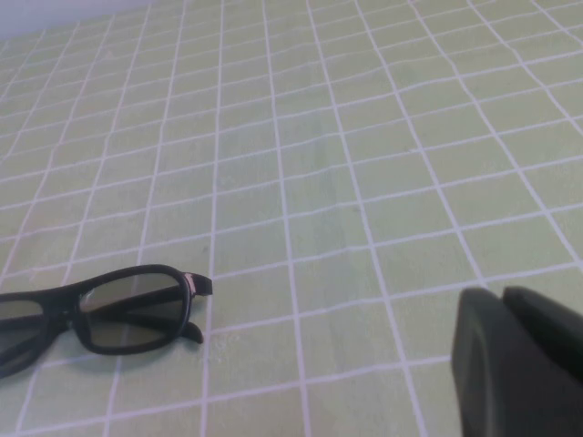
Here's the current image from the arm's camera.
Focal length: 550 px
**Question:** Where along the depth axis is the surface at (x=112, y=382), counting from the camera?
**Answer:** Roughly 29.5 cm from the viewpoint.

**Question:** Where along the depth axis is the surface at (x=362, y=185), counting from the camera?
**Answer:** Roughly 37.6 cm from the viewpoint.

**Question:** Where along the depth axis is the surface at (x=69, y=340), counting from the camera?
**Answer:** Roughly 32.4 cm from the viewpoint.

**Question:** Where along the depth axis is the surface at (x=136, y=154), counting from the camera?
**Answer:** Roughly 46.3 cm from the viewpoint.

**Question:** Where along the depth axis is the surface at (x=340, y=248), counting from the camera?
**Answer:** Roughly 33.7 cm from the viewpoint.

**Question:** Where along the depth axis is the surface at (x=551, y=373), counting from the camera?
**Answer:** Roughly 7.2 cm from the viewpoint.

